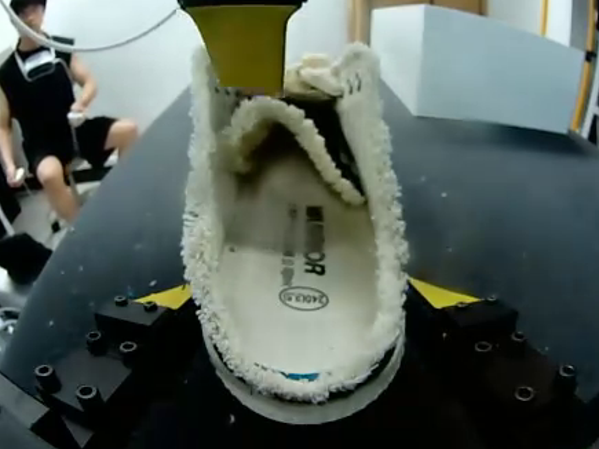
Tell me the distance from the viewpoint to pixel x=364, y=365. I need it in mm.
67mm

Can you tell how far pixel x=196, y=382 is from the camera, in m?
0.10m

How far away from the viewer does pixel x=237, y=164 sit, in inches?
5in

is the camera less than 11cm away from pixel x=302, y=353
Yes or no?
yes

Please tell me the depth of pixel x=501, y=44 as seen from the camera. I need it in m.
0.25m

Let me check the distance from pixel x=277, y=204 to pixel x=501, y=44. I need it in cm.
35cm

